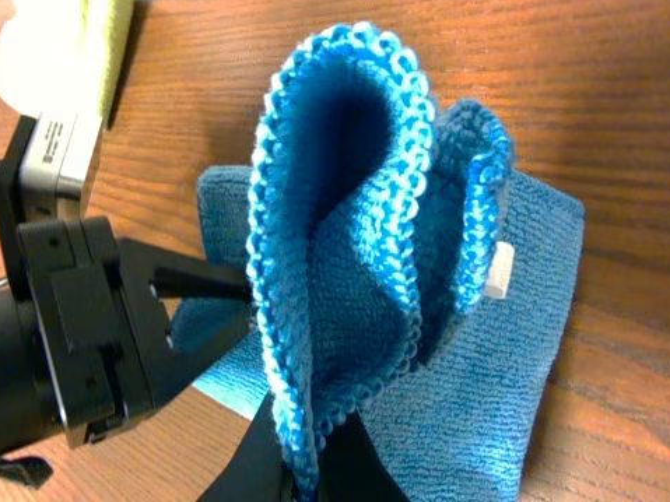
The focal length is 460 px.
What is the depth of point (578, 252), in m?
0.15
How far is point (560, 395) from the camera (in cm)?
15.6
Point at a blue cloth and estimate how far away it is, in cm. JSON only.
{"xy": [375, 202], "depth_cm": 7.8}
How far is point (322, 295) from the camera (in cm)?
8.7
